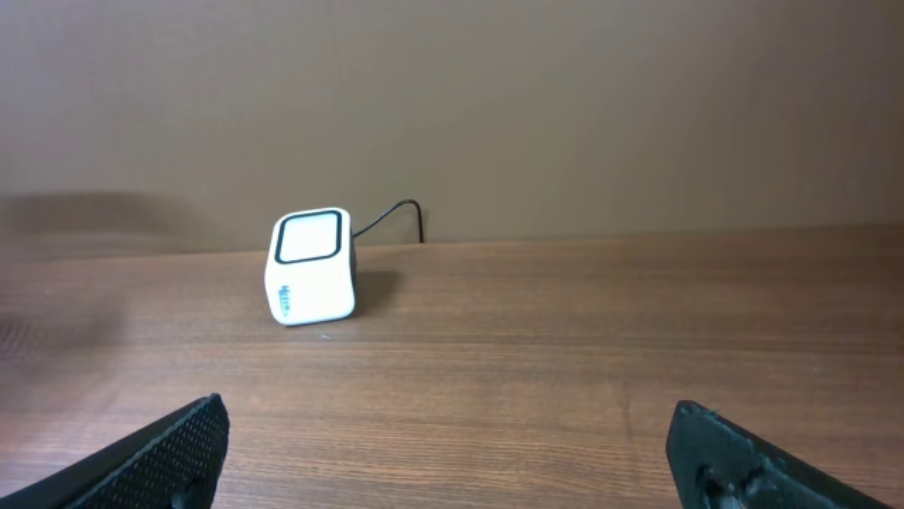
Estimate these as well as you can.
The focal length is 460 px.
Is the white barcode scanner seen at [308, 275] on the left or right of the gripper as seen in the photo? Left
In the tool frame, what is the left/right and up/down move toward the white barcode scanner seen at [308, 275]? 14.6cm left and 14.5cm down
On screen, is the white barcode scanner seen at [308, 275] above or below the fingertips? Above
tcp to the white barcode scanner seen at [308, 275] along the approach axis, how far 34.7cm
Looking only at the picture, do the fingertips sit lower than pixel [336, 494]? No
